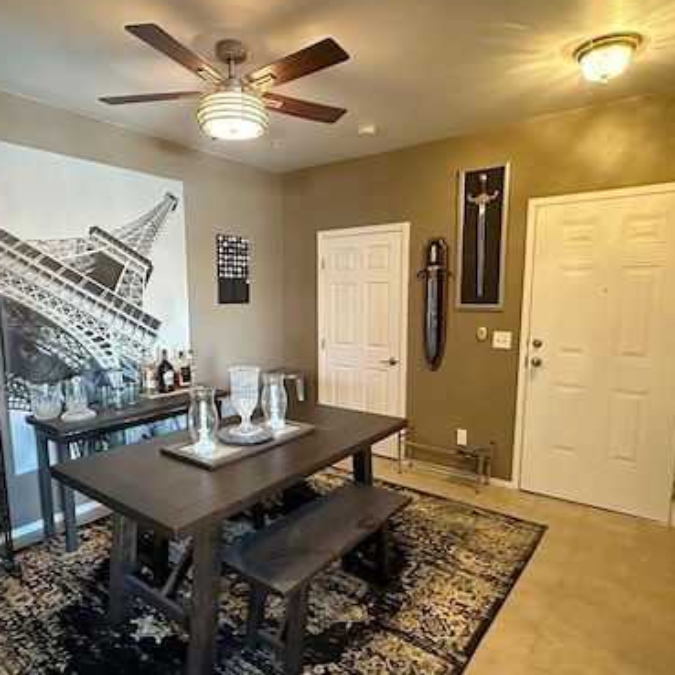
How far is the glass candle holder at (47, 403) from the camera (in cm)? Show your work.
Edge pixels: (45, 382), (45, 420)
Physical size ~ 22.3 cm
Size in pixels = 420 - 382 = 38 px
Focal length ~ 470 px
Distance = focal length * physical size / size in pixels = 470 * 22.3 / 38 = 275.8 cm
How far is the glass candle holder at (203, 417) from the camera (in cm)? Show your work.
Edge pixels: (203, 386), (203, 456)
Physical size ~ 30.1 cm
Size in pixels = 456 - 386 = 70 px
Distance = focal length * physical size / size in pixels = 470 * 30.1 / 70 = 202.1 cm
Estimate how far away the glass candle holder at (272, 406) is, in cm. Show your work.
Edge pixels: (274, 372), (274, 433)
Physical size ~ 29.1 cm
Size in pixels = 433 - 372 = 61 px
Distance = focal length * physical size / size in pixels = 470 * 29.1 / 61 = 224.2 cm
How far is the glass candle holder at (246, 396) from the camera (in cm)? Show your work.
Edge pixels: (244, 365), (244, 435)
Physical size ~ 31.8 cm
Size in pixels = 435 - 365 = 70 px
Distance = focal length * physical size / size in pixels = 470 * 31.8 / 70 = 213.5 cm
